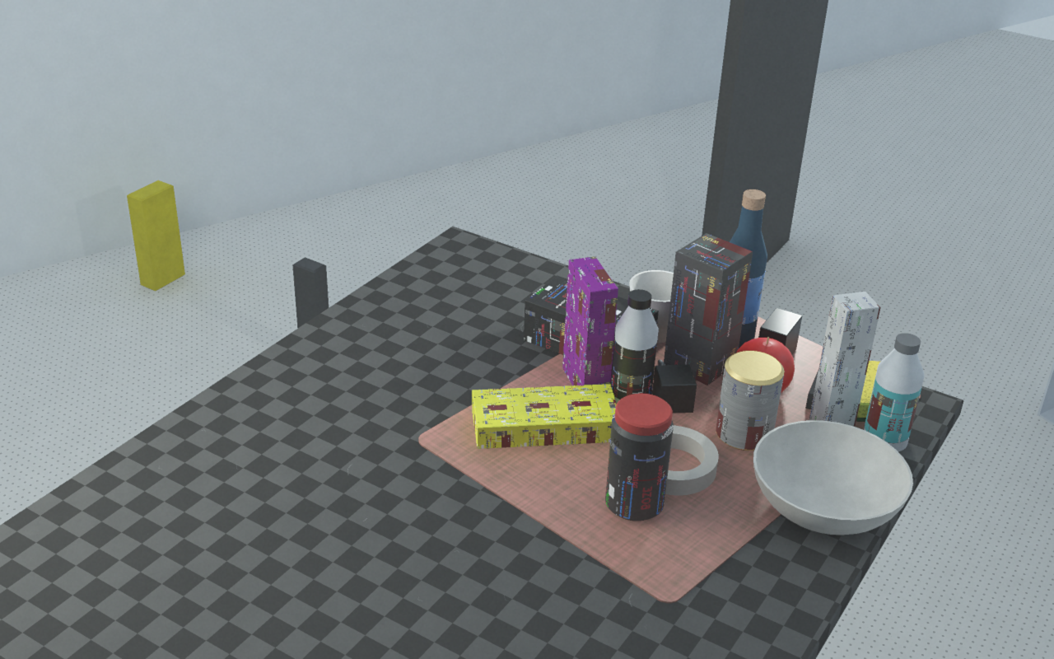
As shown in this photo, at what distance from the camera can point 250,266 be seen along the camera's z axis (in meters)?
3.665

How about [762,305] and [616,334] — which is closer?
[616,334]

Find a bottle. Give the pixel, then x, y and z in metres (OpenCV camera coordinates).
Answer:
(896, 393), at (0.461, 0.080, 1.572)

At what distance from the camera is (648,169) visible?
14.119 feet

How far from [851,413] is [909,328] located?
1979 mm

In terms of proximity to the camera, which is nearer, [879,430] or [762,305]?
[879,430]

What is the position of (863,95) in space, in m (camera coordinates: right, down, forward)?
(1.319, -0.918, 4.933)

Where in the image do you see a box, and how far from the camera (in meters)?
(543, 416), 1.604 meters

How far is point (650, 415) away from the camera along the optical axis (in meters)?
1.431

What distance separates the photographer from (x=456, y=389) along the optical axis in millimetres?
1712

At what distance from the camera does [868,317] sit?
5.076 ft

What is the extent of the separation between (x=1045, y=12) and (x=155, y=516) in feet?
17.786

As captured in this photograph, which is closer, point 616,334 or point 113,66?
point 616,334

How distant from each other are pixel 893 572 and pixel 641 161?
2.048m

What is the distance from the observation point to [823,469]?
61.78 inches

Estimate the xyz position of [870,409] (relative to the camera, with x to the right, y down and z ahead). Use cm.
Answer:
(44.1, 10.3, 161.5)

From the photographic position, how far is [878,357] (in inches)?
132.66

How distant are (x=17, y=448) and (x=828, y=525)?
214.2cm

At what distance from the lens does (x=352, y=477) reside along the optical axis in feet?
5.079
